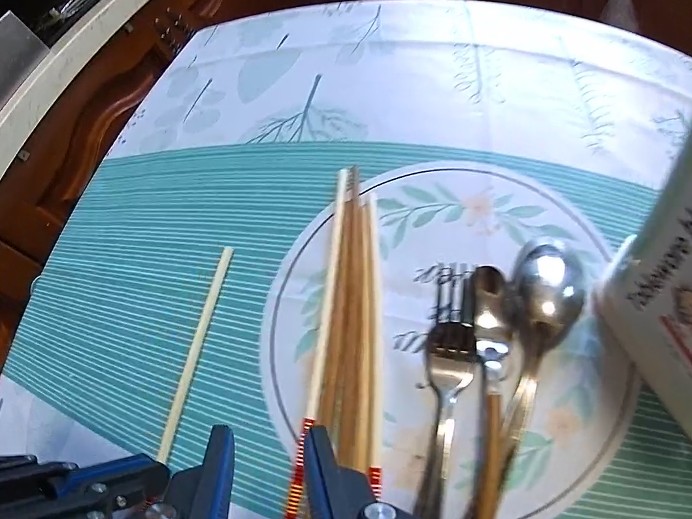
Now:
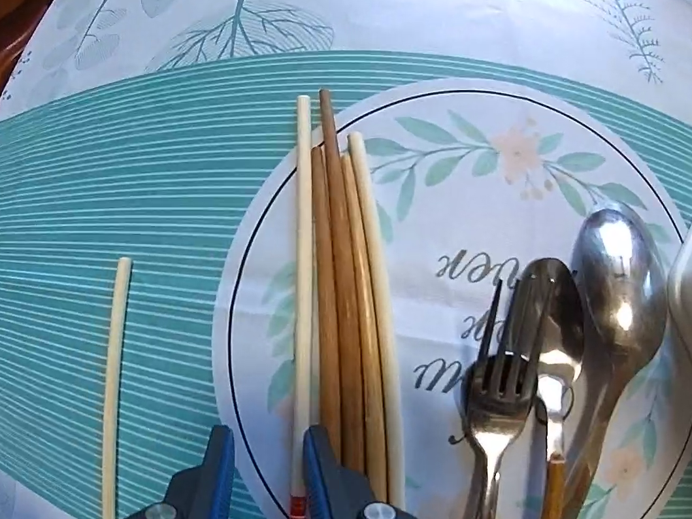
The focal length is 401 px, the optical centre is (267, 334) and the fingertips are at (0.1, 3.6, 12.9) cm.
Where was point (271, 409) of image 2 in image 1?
[296, 360]
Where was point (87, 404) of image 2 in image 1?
[161, 358]
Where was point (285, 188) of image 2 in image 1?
[324, 225]
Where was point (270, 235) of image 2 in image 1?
[312, 252]
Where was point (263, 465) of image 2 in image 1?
[284, 397]
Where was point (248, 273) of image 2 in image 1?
[294, 274]
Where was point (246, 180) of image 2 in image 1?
[299, 219]
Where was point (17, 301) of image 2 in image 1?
[114, 285]
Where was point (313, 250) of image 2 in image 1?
[337, 262]
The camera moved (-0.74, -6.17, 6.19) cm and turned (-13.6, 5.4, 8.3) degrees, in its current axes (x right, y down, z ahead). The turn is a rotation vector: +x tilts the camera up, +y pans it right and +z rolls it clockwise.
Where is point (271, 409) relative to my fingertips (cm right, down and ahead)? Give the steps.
Match in image 1: (296, 360)
Lens distortion: small
Without the rotation = (296, 360) rotated by (13.6, -5.4, -8.3) degrees = (255, 263)
Shift in y = 263 − 409 = -146 px
Pixels from centre = 263 − 334 = -71 px
Depth = (focal length × move down − pixels from centre × move ahead) / shift = (401 × (-6.17) − (-71) × 6.19) / (-146) = (-2474.17 − (-439.49)) / (-146) = -2034.68 / (-146) = 13.9 cm
Right of the camera = (x − centre x) × depth / focal length = (271 − 267) × 13.9 / 401 = 0.1 cm
Down from the camera = (y − centre y) × depth / focal length = (409 − 334) × 13.9 / 401 = 2.6 cm
From the fingertips = (right, down, depth) − fingertips = (0.1, 2.6, 13.9) − (0.1, 3.6, 12.9) = (0.0, -1.0, 1.0) cm
Between the fingers? maybe
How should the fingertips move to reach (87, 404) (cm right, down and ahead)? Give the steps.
Match in image 1: (161, 358)
Lens distortion: noticeable, but triangulation still works here
Without the rotation = (161, 358) rotated by (13.6, -5.4, -8.3) degrees = (116, 280)
Shift in y = 280 − 404 = -124 px
Pixels from centre = 280 − 334 = -54 px
Depth = (focal length × move down − pixels from centre × move ahead) / shift = (401 × (-6.17) − (-54) × 6.19) / (-124) = (-2474.17 − (-334.26)) / (-124) = -2139.91 / (-124) = 17.3 cm
Right of the camera ≈ -8.4 cm
Down from the camera ≈ 3.3 cm
From the fingertips = (right, down, depth) − fingertips = (-8.4, 3.3, 17.3) − (0.1, 3.6, 12.9) = (-8.5, -0.3, 4.4) cm
Between the fingers? no
